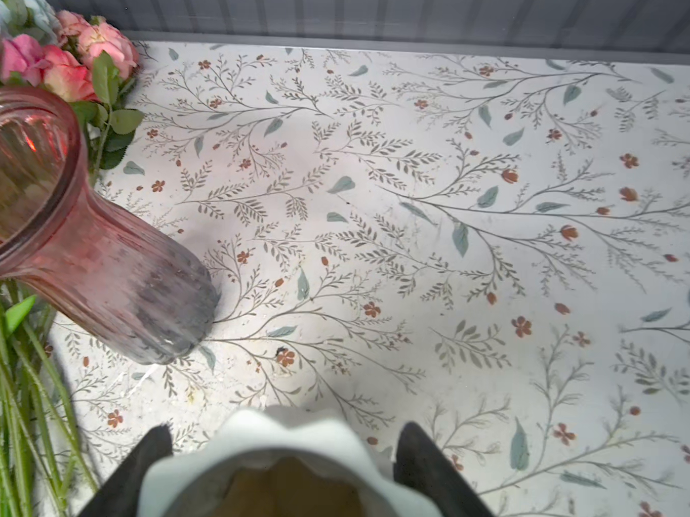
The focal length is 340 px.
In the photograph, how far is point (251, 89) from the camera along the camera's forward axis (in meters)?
0.431

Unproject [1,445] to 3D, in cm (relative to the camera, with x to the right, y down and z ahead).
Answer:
(-29.5, 15.2, 24.7)

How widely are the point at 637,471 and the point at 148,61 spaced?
665 mm

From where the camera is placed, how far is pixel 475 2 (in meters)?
0.449

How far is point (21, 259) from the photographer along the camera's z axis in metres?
0.113

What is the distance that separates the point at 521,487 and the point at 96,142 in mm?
527

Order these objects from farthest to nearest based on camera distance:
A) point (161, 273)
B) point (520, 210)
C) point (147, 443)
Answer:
point (520, 210) → point (161, 273) → point (147, 443)

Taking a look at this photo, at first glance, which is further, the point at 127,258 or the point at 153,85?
the point at 153,85

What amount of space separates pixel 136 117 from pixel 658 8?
0.625 m

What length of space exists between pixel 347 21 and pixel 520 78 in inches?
9.16

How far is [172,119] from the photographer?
409 millimetres

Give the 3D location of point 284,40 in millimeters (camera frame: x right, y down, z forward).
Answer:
(-89, -292, 470)

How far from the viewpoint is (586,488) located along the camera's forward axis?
0.948 feet

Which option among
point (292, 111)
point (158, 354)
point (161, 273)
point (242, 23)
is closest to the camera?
point (161, 273)

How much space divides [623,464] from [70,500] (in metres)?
0.437

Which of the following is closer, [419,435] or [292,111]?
[419,435]

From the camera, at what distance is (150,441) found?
0.076m

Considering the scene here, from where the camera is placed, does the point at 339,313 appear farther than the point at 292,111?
No

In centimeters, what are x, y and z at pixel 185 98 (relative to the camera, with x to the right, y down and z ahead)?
(-21.6, -20.3, 42.4)

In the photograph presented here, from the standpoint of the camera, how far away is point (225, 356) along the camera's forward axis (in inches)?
12.00

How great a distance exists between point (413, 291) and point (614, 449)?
0.579 feet

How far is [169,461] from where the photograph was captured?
0.067 metres

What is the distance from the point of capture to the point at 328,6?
0.460 meters
